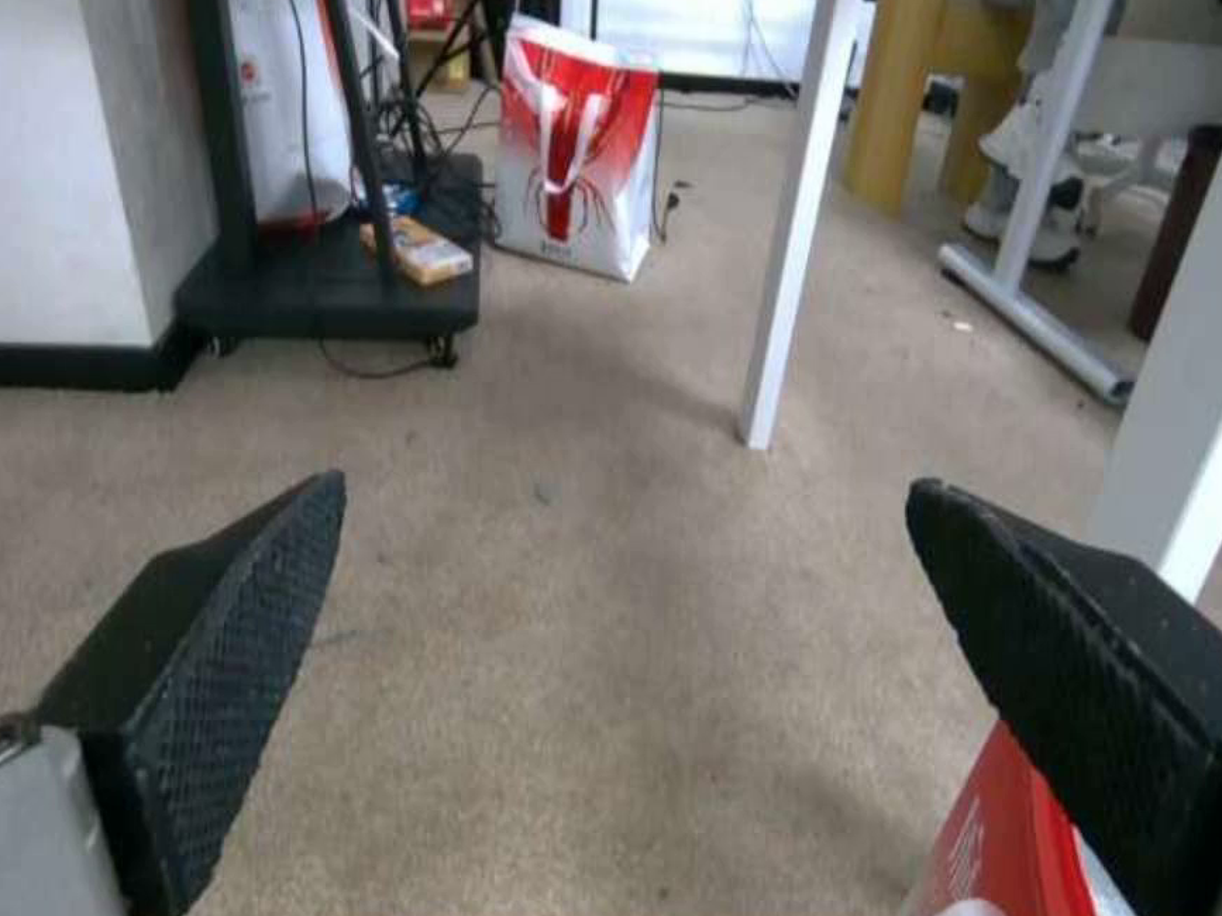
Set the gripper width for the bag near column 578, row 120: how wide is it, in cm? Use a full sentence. The true width of the bag near column 578, row 120 is 29.0 centimetres.
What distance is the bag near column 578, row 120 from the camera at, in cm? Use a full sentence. In camera coordinates, the bag near column 578, row 120 has a depth of 120.6 centimetres.
